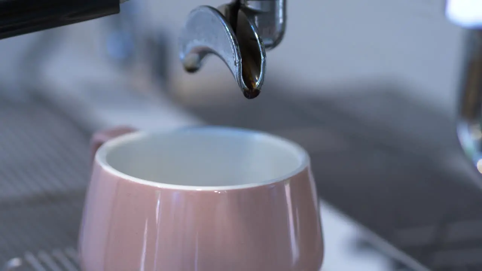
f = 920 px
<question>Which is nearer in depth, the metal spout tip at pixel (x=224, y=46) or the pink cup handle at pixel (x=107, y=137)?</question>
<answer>It's the metal spout tip.</answer>
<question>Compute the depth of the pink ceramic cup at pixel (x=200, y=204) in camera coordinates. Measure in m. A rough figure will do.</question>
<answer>Roughly 0.30 meters.</answer>
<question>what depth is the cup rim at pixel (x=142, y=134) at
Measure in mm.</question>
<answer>Its depth is about 353 millimeters.</answer>
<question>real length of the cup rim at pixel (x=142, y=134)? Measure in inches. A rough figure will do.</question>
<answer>About 3 inches.</answer>
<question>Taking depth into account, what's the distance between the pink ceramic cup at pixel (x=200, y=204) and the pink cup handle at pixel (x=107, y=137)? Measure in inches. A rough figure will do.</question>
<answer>Estimated: 3 inches.</answer>
